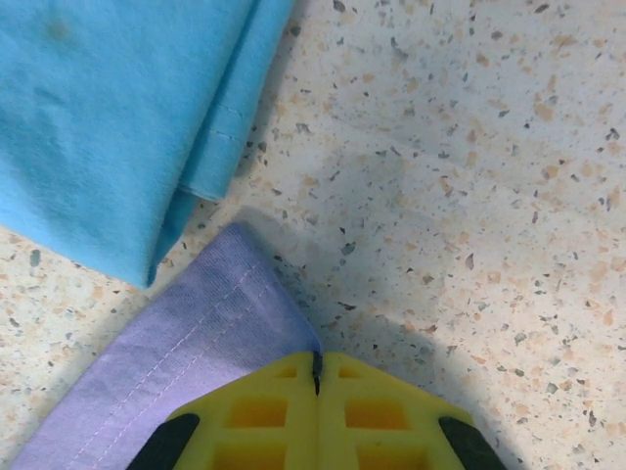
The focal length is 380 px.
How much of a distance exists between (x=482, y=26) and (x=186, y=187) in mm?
87

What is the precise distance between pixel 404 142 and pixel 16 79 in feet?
0.331

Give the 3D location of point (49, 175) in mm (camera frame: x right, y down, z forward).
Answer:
(-64, -14, 92)

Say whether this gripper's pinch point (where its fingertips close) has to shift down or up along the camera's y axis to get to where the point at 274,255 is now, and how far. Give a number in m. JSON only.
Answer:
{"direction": "up", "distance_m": 0.028}

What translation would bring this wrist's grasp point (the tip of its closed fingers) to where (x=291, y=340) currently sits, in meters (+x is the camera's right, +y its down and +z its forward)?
(-0.007, -0.005, 0.014)

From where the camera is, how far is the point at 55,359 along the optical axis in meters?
0.119

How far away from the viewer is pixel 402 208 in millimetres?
105

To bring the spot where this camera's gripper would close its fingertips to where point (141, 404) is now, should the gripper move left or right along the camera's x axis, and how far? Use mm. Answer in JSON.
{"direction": "left", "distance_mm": 53}

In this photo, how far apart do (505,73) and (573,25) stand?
2.0 cm

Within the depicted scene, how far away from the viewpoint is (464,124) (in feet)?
0.332

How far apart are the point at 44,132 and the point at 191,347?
68mm

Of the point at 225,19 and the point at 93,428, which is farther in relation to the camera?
the point at 93,428

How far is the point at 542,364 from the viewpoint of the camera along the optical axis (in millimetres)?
106

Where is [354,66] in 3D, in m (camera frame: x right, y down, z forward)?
(0.011, -0.045, 0.102)

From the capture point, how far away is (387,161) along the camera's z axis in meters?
0.104

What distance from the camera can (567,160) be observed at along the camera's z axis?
0.328 ft

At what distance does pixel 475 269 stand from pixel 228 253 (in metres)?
0.069

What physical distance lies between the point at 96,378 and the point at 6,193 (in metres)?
0.060

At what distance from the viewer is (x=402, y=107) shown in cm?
10.2

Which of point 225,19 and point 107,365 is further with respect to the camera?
point 107,365

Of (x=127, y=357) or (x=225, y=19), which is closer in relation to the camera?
(x=225, y=19)

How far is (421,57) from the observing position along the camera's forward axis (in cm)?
10.0

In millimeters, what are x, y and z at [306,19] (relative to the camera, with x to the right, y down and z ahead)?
(-2, -58, 102)

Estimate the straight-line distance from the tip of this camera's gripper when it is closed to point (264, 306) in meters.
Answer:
0.025

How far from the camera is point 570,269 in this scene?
0.103 metres
